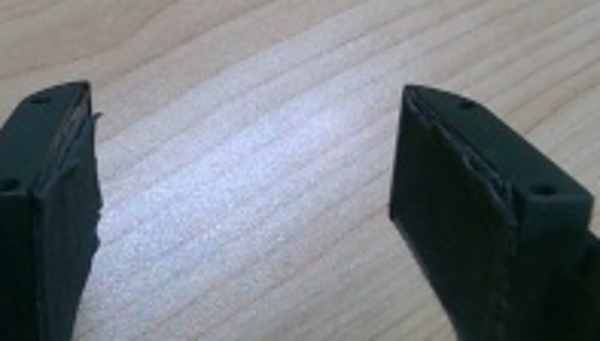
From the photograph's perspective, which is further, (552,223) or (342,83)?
(342,83)

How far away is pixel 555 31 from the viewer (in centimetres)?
20.3

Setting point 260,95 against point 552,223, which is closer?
point 552,223

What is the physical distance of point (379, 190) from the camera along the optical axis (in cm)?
15.7

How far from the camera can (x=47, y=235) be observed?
76 mm

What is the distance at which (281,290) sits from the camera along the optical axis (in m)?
0.14

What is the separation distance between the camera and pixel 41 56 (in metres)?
0.14

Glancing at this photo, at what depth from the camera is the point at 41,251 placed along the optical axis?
74mm

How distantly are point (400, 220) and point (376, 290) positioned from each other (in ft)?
0.11

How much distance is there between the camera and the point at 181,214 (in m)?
0.14

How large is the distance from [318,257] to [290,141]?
0.03 m

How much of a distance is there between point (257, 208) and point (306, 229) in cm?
1.2

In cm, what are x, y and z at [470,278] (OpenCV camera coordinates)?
(2.2, 1.4, 9.0)

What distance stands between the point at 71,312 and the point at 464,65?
0.13 m

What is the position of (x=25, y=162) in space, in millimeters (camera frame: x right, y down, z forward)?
(-34, -1, 78)

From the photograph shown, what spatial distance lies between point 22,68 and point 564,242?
11.3 cm

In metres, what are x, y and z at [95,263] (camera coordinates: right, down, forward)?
(-0.040, 0.018, 0.127)

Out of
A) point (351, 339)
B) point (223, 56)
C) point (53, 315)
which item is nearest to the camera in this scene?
point (53, 315)

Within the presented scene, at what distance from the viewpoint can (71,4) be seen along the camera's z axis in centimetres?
15.2

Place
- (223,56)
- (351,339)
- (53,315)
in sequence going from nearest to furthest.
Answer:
(53,315) < (351,339) < (223,56)

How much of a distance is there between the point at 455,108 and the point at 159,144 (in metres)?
0.07

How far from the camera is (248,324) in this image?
0.13m

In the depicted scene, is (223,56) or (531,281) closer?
(531,281)
